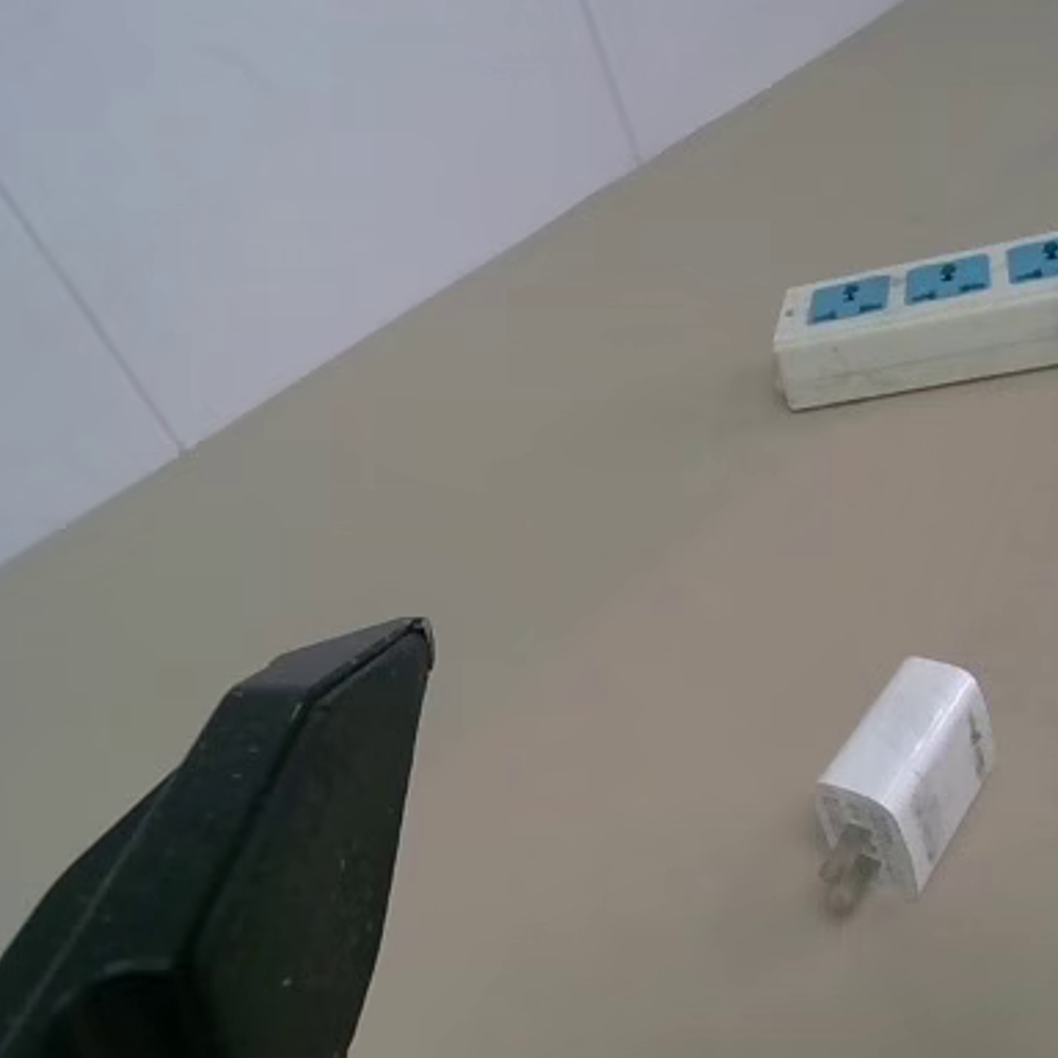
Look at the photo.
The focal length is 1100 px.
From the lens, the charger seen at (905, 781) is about 24.3 centimeters away.
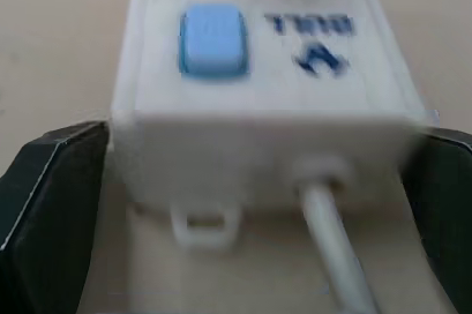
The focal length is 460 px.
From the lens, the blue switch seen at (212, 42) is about 9.1 centimeters away.
